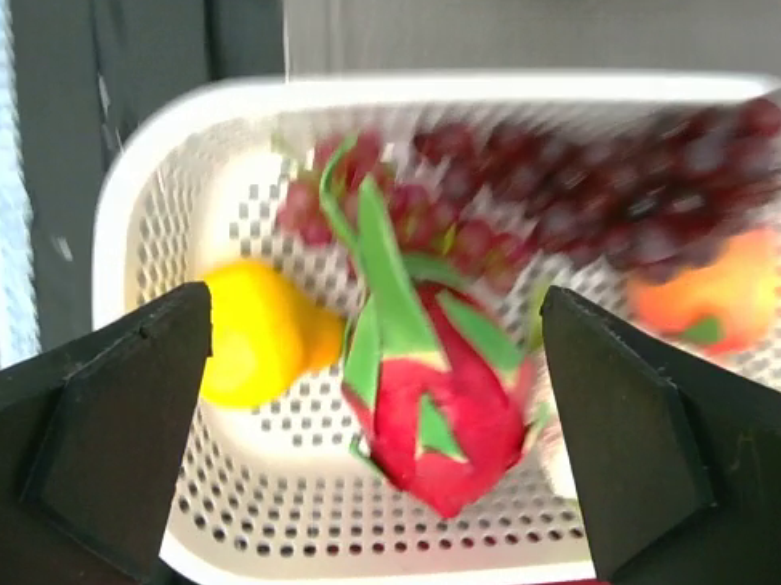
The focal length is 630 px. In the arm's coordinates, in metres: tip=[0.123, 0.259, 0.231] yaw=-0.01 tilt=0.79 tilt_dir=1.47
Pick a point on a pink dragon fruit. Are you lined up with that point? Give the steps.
Pink dragon fruit: pixel (438, 383)
Going straight down, the gripper lands at: (349, 233)
Gap right in the picture ≈ 0.039 m
Gap up in the picture ≈ -0.063 m
Picture right, in the arm's axes = (cos(yaw), sin(yaw)) = (cos(-0.01), sin(-0.01)) = (1.000, -0.010)
Picture up, in the arm's axes = (-sin(yaw), cos(yaw)) = (0.010, 1.000)
Move = gap right × picture right + gap up × picture up = 0.039 × (1.000, -0.010) + (-0.063) × (0.010, 1.000) = (0.038, -0.063) m
Goal = tip + move = (0.123, 0.259) + (0.038, -0.063) = (0.161, 0.196) m
Length of the move = √(0.038² + (-0.063)²) = 0.074 m
Lined up (within 0.02 m)? 0.074 ≥ 0.02, so no
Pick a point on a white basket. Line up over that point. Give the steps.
White basket: pixel (278, 518)
Going straight down, the gripper lands at: (349, 233)
Gap right in the picture ≈ -0.037 m
Gap up in the picture ≈ -0.160 m
Picture right, in the arm's axes = (cos(yaw), sin(yaw)) = (cos(-0.01), sin(-0.01)) = (1.000, -0.010)
Picture up, in the arm's axes = (-sin(yaw), cos(yaw)) = (0.010, 1.000)
Move = gap right × picture right + gap up × picture up = -0.037 × (1.000, -0.010) + (-0.160) × (0.010, 1.000) = (-0.039, -0.160) m
Goal = tip + move = (0.123, 0.259) + (-0.039, -0.160) = (0.084, 0.099) m
Length of the move = √((-0.039)² + (-0.160)²) = 0.165 m
Lined up before moving (within 0.02 m)? 0.165 ≥ 0.02, so no
